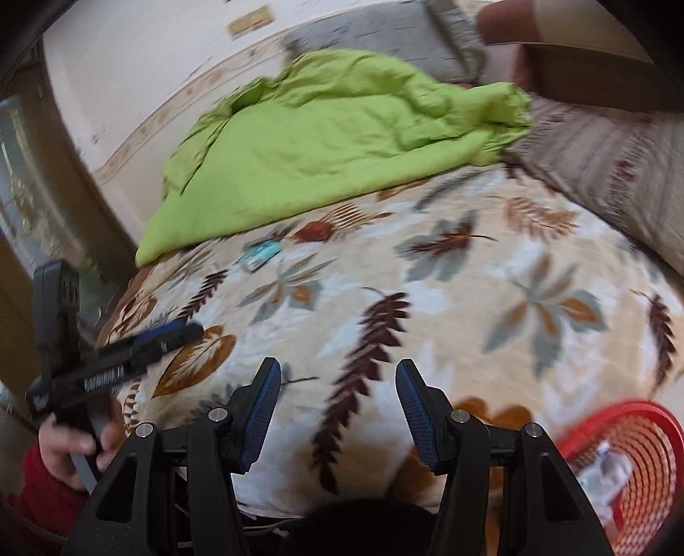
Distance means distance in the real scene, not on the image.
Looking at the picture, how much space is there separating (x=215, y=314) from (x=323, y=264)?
0.691 feet

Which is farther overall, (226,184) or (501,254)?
(226,184)

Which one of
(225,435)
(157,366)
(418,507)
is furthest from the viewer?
(157,366)

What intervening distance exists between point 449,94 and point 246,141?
561 mm

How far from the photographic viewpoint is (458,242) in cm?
34.6

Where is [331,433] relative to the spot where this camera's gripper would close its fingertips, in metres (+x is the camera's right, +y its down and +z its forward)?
(-0.007, 0.092, 0.092)

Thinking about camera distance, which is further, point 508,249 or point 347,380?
point 508,249

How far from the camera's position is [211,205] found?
0.645 m

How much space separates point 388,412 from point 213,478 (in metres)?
0.192

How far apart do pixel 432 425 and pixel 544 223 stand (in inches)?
15.65

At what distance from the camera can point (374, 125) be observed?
57.7 cm

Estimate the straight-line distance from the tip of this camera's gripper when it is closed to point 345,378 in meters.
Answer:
0.135

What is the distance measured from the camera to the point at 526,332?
0.212 m

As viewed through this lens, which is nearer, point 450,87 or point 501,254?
point 501,254

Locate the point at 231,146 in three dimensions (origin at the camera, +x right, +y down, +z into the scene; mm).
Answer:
(-314, -441, 639)

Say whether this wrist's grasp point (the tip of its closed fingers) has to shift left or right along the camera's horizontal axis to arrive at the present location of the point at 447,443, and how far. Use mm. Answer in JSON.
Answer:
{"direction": "right", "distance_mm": 33}

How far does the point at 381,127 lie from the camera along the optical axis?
0.576m

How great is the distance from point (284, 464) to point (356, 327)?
0.564 feet

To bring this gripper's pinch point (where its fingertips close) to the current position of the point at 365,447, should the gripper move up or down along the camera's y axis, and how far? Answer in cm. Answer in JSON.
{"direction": "down", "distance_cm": 9.7}

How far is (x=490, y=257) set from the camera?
0.302 m

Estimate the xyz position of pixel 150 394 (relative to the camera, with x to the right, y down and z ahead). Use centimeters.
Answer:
(-30.5, 16.0, 32.5)

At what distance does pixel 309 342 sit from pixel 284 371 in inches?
1.83

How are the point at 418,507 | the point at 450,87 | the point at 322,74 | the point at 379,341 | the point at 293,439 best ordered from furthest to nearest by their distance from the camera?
1. the point at 322,74
2. the point at 450,87
3. the point at 379,341
4. the point at 293,439
5. the point at 418,507

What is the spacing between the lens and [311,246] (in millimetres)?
479

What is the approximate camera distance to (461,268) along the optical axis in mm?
309

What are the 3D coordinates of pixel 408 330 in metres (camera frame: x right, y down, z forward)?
(0.076, 0.037, 0.273)

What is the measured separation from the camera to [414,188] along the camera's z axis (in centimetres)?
51.3
